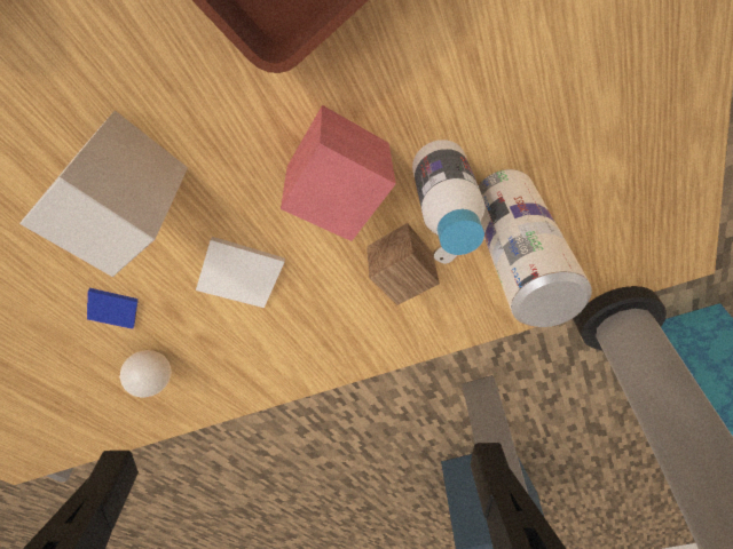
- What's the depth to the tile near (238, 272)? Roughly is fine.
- about 449 millimeters
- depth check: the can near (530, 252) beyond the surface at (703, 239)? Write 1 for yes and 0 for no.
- 0
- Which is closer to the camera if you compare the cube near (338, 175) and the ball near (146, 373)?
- the cube
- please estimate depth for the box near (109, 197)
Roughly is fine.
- about 294 millimeters
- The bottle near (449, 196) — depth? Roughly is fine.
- about 317 millimeters
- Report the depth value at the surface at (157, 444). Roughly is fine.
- about 2182 millimeters
